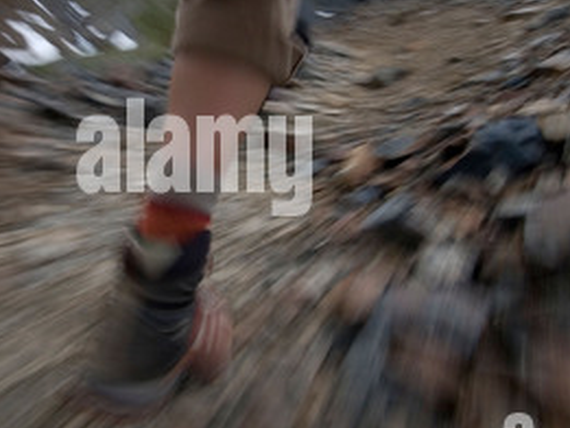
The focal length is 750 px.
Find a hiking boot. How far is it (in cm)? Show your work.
Location: (158, 328)
Opposite edges: (121, 415), (204, 232)
Apparent size = √((204 - 121)² + (415 - 232)²) = 201 px
Real size ≈ 26.0 cm
Depth = focal length × real size / apparent size = 750 × 26.0 / 201 = 97.0 cm
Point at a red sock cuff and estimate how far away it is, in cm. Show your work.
Location: (171, 221)
Opposite edges: (140, 219), (208, 223)
Apparent size = √((208 - 140)² + (223 - 219)²) = 68 px
Real size ≈ 8.6 cm
Depth = focal length × real size / apparent size = 750 × 8.6 / 68 = 94.9 cm
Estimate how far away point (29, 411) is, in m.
0.965
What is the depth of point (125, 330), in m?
0.969
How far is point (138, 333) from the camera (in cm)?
96.1
